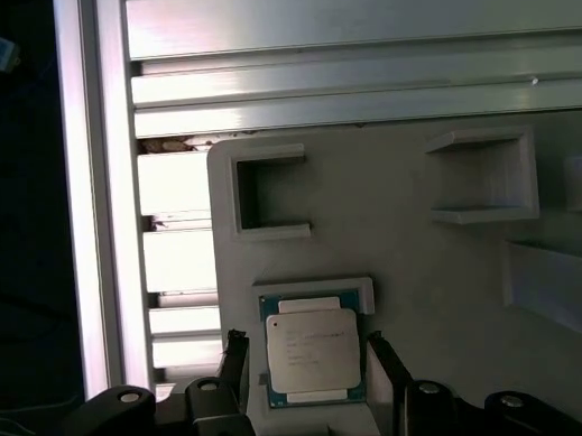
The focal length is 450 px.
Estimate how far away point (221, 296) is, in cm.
22.1
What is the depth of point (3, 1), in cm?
105.8
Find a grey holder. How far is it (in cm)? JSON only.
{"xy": [487, 165], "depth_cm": 21.0}
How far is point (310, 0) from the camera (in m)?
0.223
